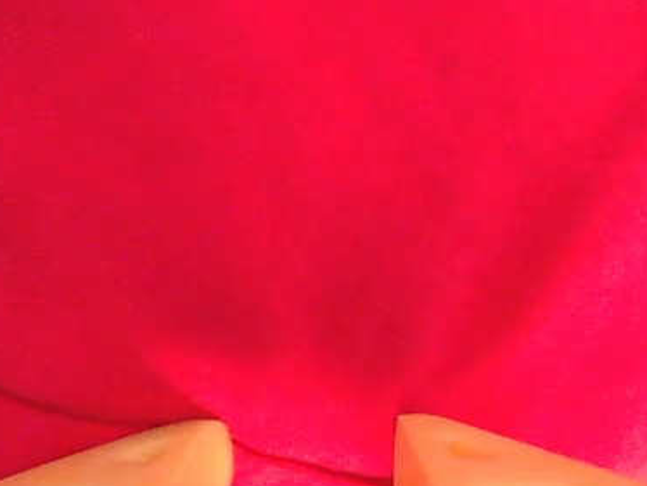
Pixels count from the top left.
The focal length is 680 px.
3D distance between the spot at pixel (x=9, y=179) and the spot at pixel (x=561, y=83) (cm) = 6.0
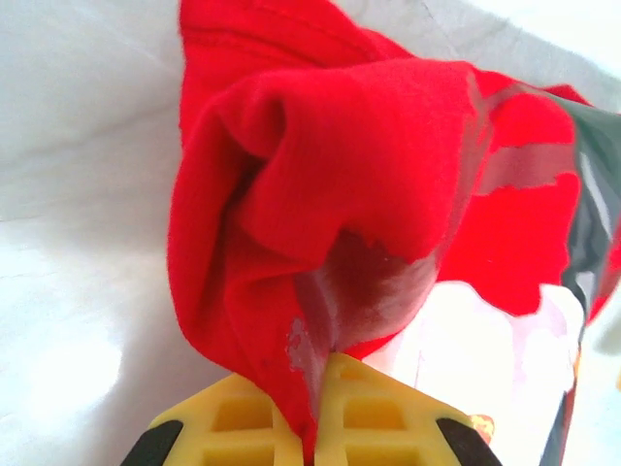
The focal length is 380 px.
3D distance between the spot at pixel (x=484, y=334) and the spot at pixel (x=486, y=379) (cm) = 1.4
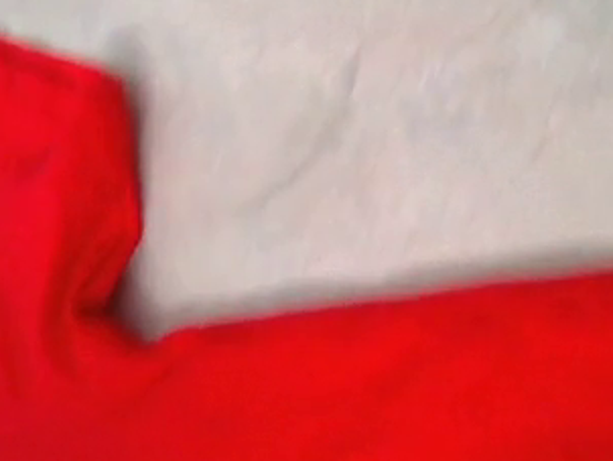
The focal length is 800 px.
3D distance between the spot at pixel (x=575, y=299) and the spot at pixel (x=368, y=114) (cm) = 7.3
